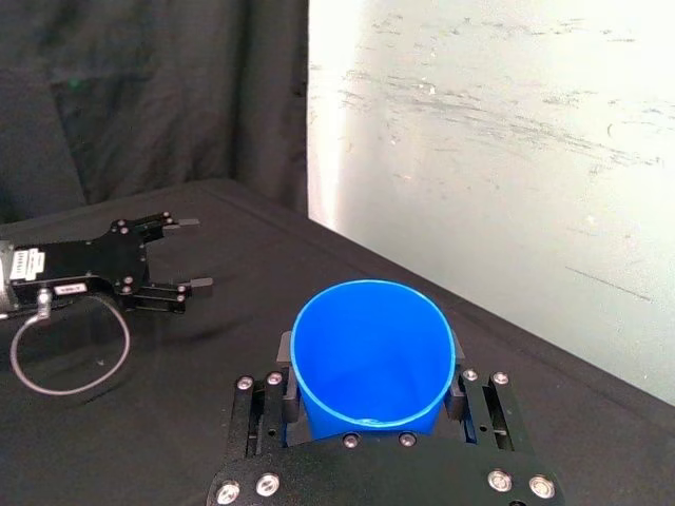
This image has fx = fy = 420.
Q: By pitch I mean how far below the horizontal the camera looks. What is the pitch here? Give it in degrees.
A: 30 deg
